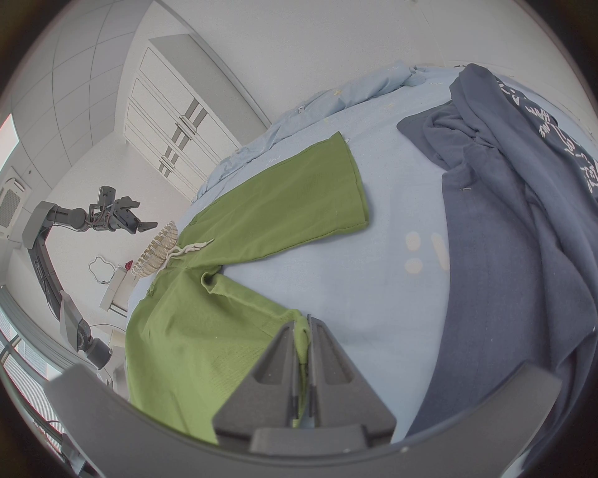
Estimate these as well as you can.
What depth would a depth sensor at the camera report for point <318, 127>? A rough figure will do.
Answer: about 42 cm
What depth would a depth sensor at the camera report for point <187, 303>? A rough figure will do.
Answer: about 16 cm
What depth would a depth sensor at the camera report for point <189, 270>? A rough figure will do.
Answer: about 20 cm
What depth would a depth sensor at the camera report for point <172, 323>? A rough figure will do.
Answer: about 15 cm
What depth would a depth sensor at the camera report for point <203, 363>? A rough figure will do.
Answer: about 10 cm
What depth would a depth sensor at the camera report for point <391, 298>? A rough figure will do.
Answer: about 8 cm
